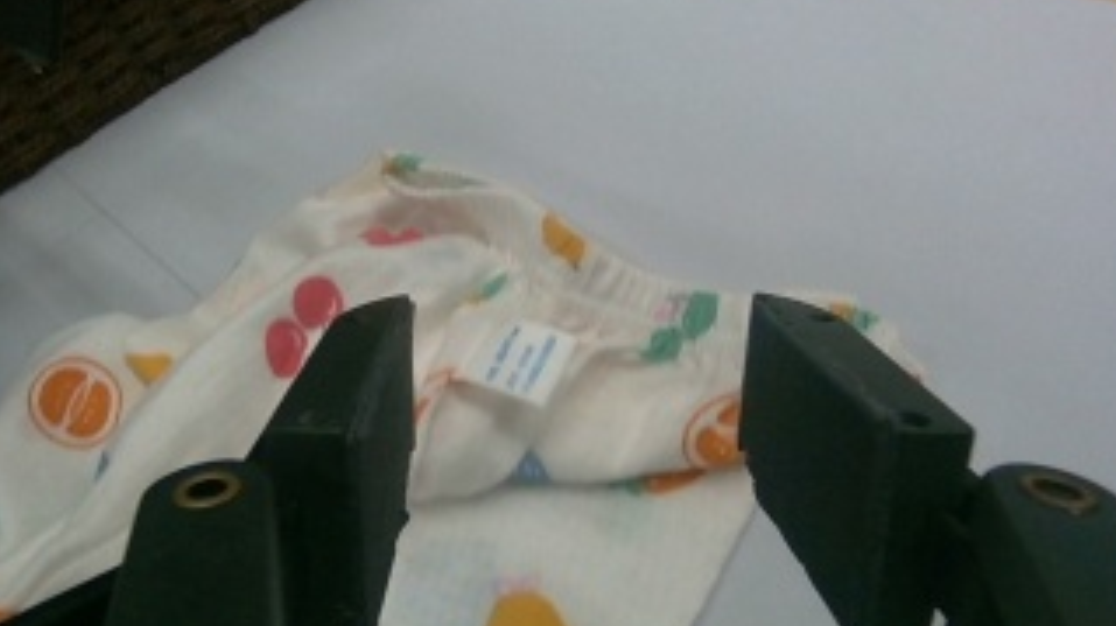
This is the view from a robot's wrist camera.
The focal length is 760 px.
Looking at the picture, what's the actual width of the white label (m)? 0.022 meters.
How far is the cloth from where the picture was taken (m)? 0.201 meters.
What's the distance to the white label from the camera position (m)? 0.191 meters.
